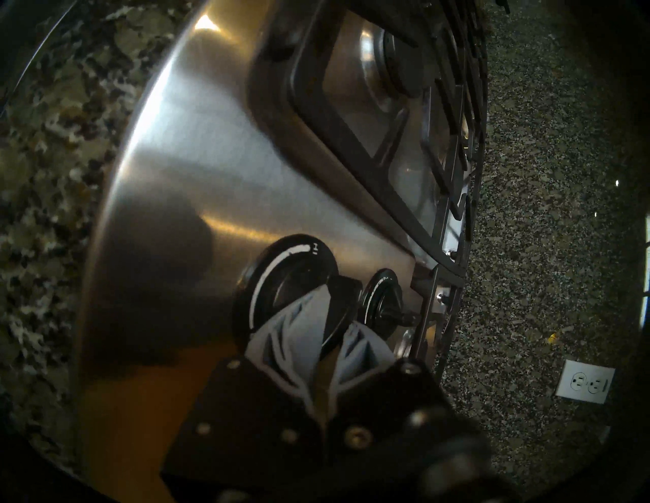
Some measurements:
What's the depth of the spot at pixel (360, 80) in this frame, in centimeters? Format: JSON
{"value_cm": 17.5}

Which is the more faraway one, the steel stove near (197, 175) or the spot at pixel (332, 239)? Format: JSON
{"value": "spot at pixel (332, 239)"}

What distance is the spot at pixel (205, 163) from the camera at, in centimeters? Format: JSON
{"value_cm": 8.0}

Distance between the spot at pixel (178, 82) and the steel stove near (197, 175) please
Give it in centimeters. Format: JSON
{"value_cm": 3.0}

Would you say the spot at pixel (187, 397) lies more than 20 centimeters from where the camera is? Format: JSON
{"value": false}

